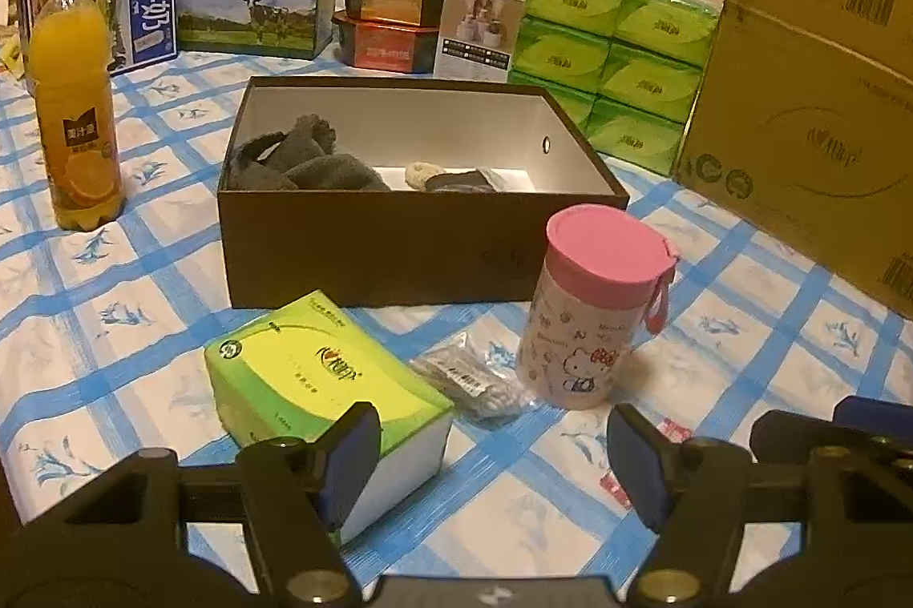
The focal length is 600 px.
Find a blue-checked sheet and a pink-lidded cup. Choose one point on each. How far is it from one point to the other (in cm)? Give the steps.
Blue-checked sheet: pixel (111, 259), depth: about 49.7 cm
Pink-lidded cup: pixel (591, 308), depth: about 40.6 cm
Gap across the image: about 44.0 cm
Depth gap = 49.7 - 40.6 = 9.1 cm
Total distance = sqrt(gap across the image^2 + depth gap^2) = sqrt(44.0^2 + 9.1^2) = 44.9 cm
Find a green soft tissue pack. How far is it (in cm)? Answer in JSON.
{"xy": [327, 380], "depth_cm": 34.1}
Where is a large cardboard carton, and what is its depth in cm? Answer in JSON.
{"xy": [855, 139], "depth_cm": 60.7}
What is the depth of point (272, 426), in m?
0.31
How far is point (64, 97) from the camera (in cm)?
44.4
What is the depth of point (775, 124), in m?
0.68
